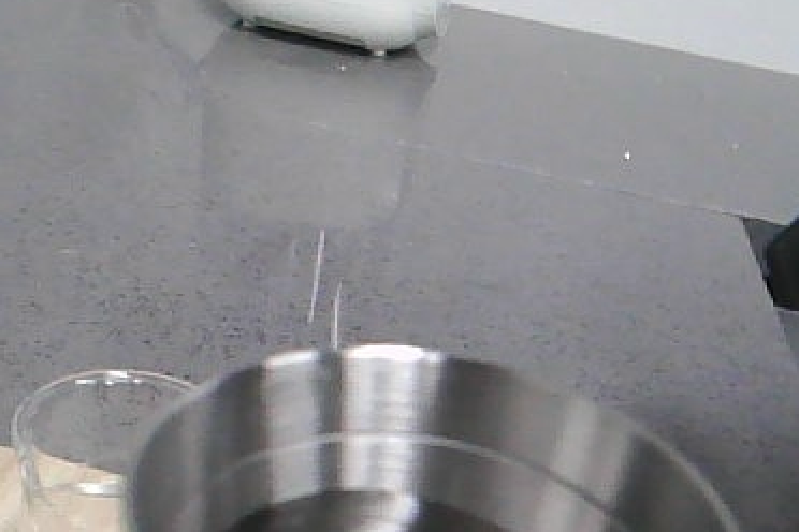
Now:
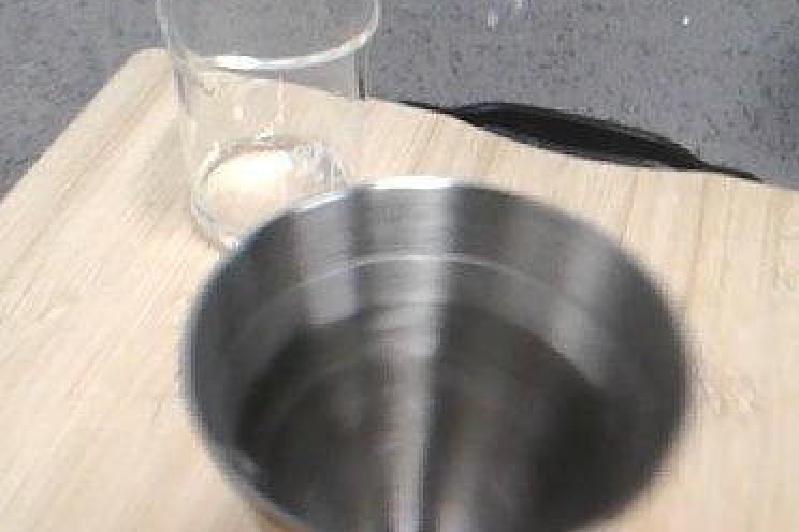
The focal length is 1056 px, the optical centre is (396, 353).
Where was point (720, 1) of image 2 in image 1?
hidden
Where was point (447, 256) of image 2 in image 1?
moved
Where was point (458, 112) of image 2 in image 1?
hidden
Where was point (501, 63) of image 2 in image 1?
hidden
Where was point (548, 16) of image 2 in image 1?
hidden
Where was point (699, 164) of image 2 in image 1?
out of view
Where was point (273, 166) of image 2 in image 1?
out of view
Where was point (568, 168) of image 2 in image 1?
out of view
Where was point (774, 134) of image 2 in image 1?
hidden
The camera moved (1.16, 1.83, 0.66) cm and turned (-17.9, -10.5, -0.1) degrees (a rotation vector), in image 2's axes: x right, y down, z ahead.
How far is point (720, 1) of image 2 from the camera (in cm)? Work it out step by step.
In image 1: hidden, so can't triangulate
Depth ~ 40.9 cm
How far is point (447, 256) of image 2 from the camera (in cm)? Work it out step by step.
In image 1: it moved, so can't triangulate
Depth ~ 12.6 cm
